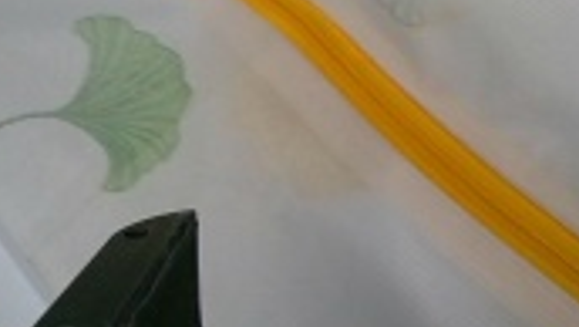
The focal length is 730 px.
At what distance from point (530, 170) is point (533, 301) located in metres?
0.028

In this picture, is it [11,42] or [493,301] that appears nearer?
[493,301]

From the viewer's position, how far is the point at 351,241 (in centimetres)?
15.0

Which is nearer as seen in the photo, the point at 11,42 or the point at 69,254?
the point at 69,254

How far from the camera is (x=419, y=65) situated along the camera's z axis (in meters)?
0.164

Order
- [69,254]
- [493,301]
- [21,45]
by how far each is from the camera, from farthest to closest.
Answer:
[21,45] → [69,254] → [493,301]

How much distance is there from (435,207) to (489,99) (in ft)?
0.091

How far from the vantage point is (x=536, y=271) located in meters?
0.139

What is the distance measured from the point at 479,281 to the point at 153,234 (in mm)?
74

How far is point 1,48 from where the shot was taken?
7.53 inches

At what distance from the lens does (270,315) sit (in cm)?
14.7

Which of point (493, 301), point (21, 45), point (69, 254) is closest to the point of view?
point (493, 301)

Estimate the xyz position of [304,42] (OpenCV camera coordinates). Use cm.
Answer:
(0.4, -2.8, 17.3)

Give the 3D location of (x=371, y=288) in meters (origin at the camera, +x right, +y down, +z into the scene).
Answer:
(0.017, 0.025, 0.145)

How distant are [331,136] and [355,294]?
36mm

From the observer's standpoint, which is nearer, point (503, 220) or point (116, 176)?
point (503, 220)

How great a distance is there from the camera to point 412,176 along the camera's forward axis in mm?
153

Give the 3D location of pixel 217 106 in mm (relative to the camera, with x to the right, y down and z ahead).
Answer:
(-16, -13, 170)

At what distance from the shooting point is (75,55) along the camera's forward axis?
185mm

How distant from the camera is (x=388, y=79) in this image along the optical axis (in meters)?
0.164

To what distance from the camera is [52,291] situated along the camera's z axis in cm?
16.0

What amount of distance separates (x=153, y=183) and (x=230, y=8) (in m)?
0.048

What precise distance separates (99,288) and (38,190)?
99 millimetres
